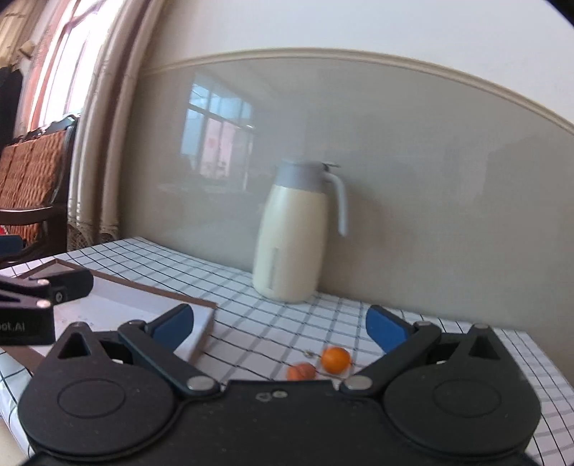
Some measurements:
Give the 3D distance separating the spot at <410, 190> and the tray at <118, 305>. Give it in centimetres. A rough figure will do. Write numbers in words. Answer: Fifty-nine centimetres.
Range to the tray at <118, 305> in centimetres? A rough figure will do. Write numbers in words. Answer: Thirty-seven centimetres.
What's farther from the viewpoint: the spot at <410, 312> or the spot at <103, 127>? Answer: The spot at <103, 127>.
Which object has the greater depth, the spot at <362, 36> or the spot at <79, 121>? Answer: The spot at <79, 121>.
